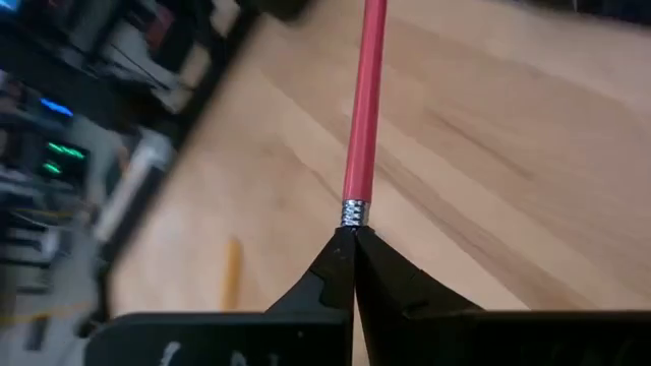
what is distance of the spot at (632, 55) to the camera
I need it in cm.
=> 21.2
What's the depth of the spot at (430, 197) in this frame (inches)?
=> 10.9
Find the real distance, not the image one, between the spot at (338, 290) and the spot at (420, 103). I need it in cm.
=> 27.5
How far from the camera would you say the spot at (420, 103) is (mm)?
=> 306
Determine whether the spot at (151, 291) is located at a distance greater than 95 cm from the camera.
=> no
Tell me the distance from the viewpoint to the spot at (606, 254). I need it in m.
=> 0.195
